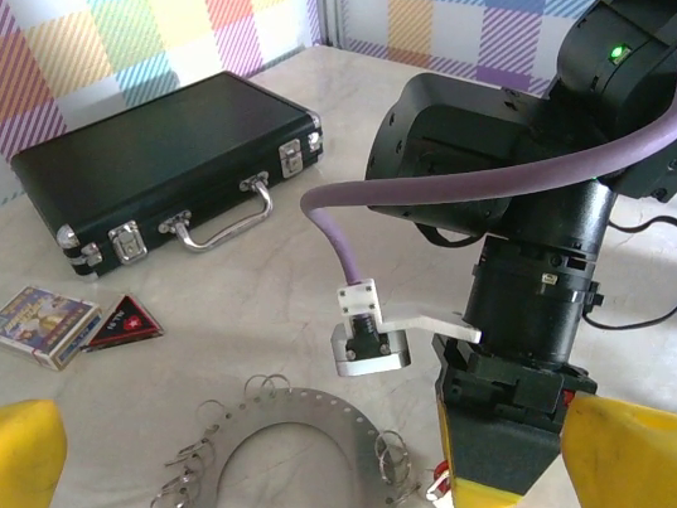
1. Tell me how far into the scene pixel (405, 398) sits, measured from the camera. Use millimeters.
357 mm.
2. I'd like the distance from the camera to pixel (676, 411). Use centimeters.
33.9 cm.
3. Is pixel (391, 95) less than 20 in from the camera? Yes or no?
No.
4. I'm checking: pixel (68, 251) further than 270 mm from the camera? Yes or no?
Yes.
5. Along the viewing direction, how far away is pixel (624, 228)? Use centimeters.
46.7 cm.
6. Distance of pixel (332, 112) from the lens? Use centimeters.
68.1 cm.
